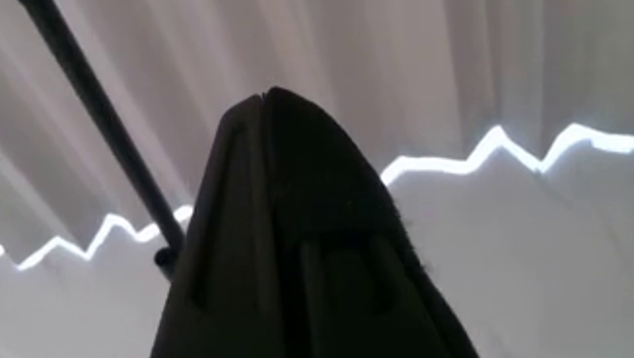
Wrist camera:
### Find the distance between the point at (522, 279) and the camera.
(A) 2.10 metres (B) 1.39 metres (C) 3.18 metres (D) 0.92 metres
(B) 1.39 metres

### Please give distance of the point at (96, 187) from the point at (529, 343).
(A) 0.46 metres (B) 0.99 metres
(B) 0.99 metres

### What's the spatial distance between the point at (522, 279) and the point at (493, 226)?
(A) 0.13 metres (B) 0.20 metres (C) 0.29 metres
(A) 0.13 metres

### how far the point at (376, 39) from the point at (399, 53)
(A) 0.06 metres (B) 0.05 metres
(A) 0.06 metres

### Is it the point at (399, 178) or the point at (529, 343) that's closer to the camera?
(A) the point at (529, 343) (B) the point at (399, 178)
(A) the point at (529, 343)

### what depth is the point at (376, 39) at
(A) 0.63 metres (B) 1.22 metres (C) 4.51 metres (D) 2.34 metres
(B) 1.22 metres

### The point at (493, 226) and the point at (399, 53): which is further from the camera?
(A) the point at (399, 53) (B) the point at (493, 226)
(B) the point at (493, 226)

